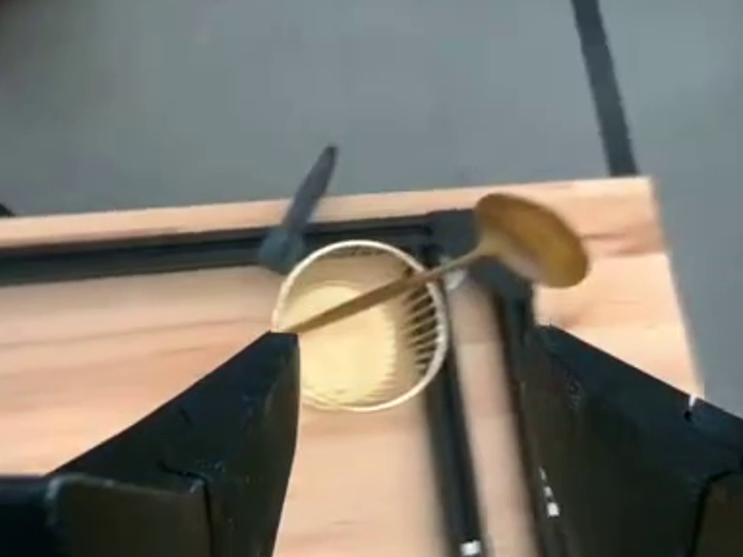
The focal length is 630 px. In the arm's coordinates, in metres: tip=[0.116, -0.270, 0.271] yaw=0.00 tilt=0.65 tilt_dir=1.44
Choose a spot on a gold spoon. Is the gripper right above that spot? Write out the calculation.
Gold spoon: pixel (531, 240)
Going straight down, the gripper lands at: (329, 401)
Error right in the picture: about 0.068 m
Error up in the picture: about 0.056 m
Picture right, in the arm's axes = (cos(yaw), sin(yaw)) = (cos(0.00), sin(0.00)) = (1.000, 0.000)
Picture up, in the arm's axes = (-sin(yaw), cos(yaw)) = (0.000, 1.000)
Move = error right * picture right + error up * picture up = 0.068 * (1.000, 0.000) + 0.056 * (0.000, 1.000) = (0.068, 0.056) m
Target = tip + move = (0.116, -0.270) + (0.068, 0.056) = (0.184, -0.214) m
Distance to move = sqrt(0.068^2 + 0.056^2) = 0.088 m
Lined up (within 0.02 m)? 0.088 >= 0.02, so no
